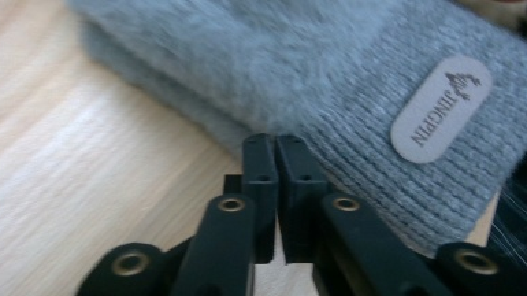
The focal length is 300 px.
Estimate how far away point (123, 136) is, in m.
0.129
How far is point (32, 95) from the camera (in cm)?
12.4
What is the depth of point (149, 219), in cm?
12.0
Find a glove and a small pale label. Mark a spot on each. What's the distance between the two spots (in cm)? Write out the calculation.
Glove: pixel (307, 69), depth ≈ 12.7 cm
Small pale label: pixel (441, 107), depth ≈ 10.6 cm
Gap across the image ≈ 4.9 cm
Depth gap = 12.7 − 10.6 = 2.1 cm
Straight-line distance = √(gap across the image² + depth gap²) = √(4.9² + 2.1²) = 5.3 cm
